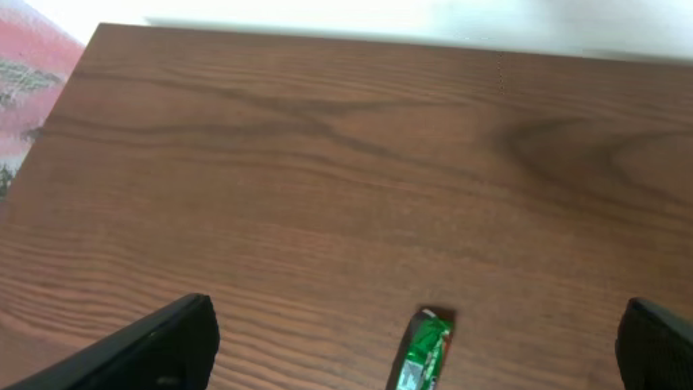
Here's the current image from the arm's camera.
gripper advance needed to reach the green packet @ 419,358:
15.5 cm
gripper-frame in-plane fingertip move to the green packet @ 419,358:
0.5 cm to the right / 19.7 cm down
